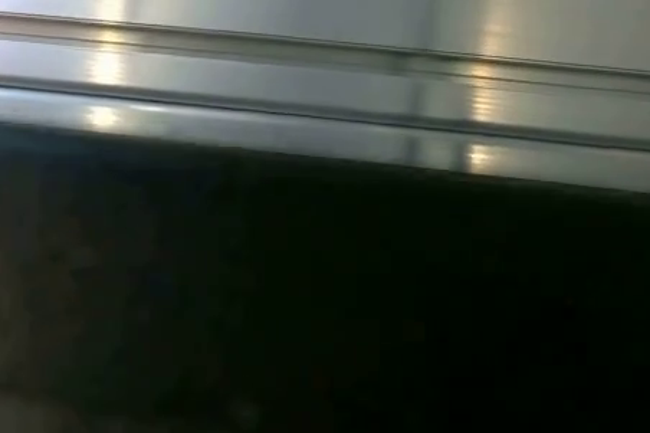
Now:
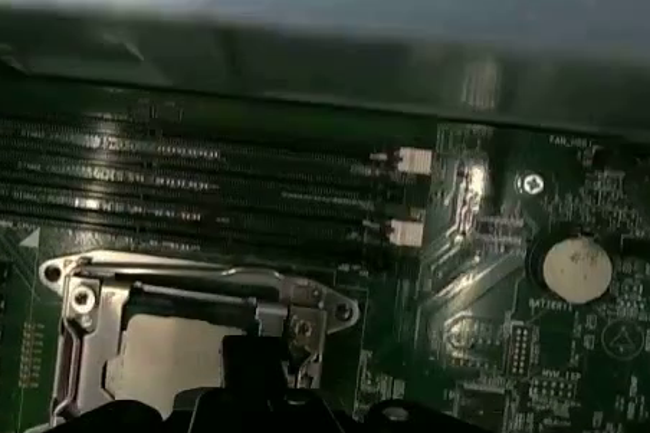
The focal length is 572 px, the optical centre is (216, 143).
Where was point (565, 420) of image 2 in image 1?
out of view
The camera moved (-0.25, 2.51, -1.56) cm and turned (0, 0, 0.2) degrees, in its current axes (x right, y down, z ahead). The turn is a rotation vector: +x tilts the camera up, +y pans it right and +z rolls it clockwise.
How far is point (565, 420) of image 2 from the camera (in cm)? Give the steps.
In image 1: out of view, so can't triangulate
Depth ≈ 17.5 cm
